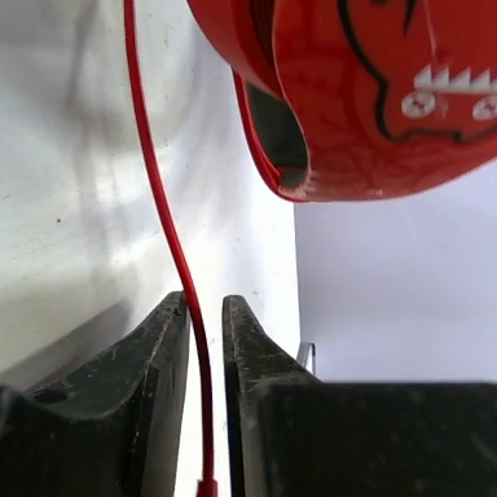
end effector lateral offset to the headphones	Right 3 cm.
